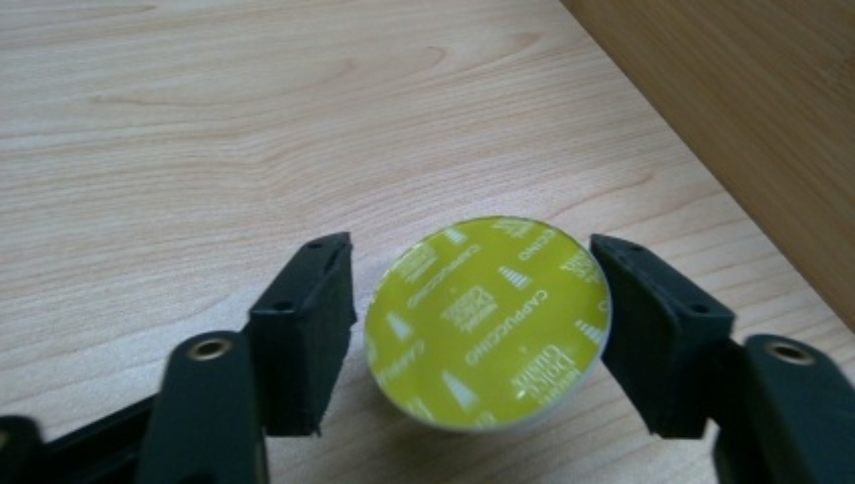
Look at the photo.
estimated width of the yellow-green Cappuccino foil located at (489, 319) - 4.6 centimeters.
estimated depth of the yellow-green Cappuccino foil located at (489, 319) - 8.0 centimeters.
